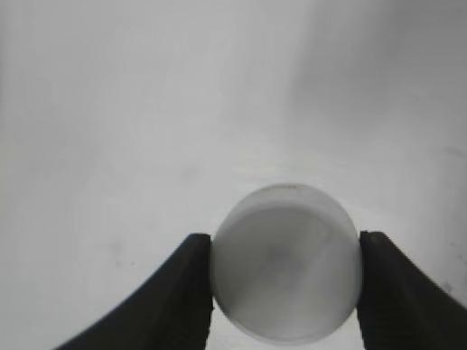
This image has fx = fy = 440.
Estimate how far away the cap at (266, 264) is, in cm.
10.6
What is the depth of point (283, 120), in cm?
19.3
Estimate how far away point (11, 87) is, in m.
0.213
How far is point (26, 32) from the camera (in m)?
0.205
